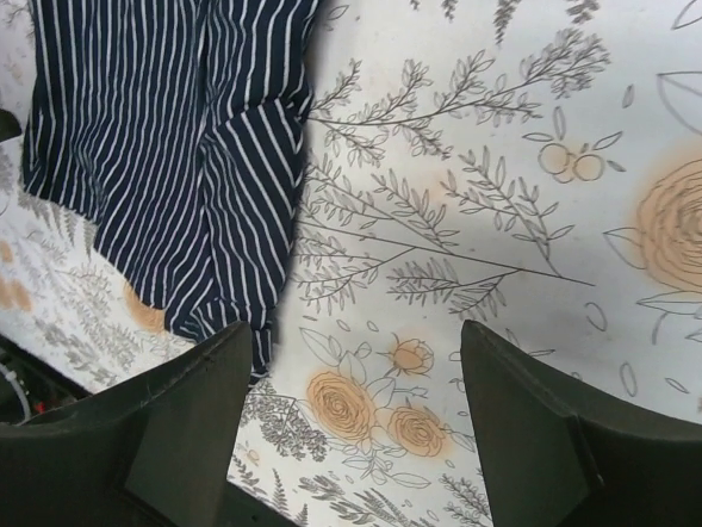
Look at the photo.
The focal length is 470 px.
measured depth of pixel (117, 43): 22 cm
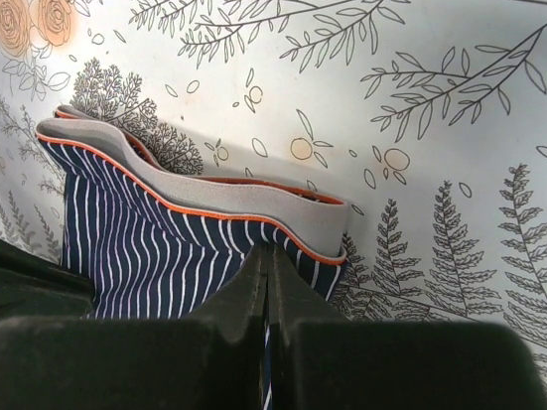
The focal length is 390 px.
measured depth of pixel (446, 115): 11 cm
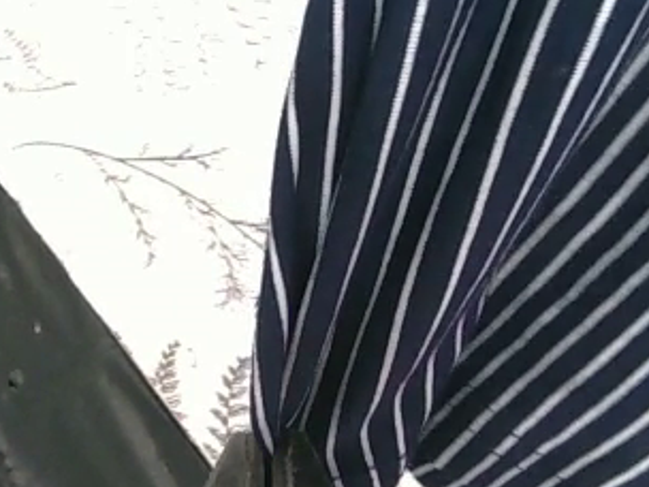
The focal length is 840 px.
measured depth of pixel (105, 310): 22 cm
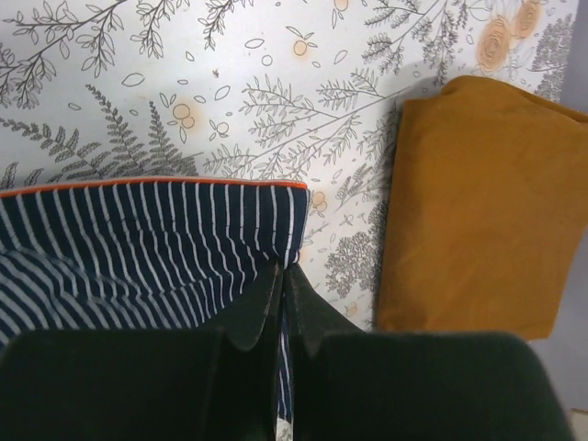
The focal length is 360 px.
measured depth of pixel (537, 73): 32 cm
